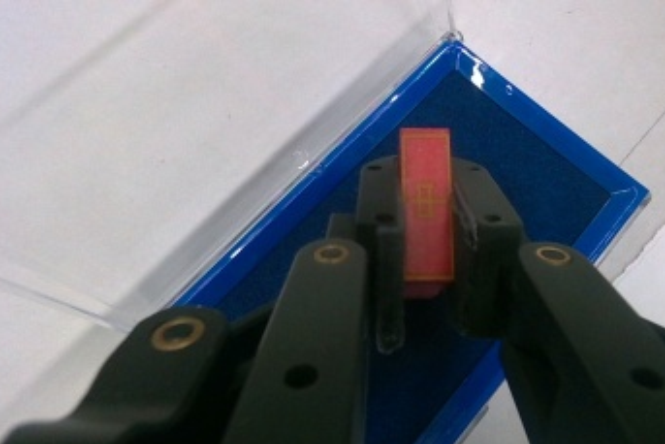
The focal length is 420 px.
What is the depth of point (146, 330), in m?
0.063
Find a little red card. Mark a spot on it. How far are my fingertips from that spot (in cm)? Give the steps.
Where the fingertips would meet: pixel (408, 214), depth ~ 10.8 cm
Little red card: pixel (427, 208), depth ~ 10.1 cm
Ahead = object depth - fingertip depth = 10.1 - 10.8 = -0.7 cm
Right of the fingertips ~ 0.4 cm
Down from the fingertips ~ -0.1 cm
Straight-line distance = sqrt(ahead**2 + right**2 + down**2) = sqrt((-0.7)**2 + 0.4**2 + (-0.1)**2) = 0.8 cm
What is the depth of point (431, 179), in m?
0.102
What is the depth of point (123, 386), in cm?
5.3
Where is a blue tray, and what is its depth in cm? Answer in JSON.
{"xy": [561, 165], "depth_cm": 13.5}
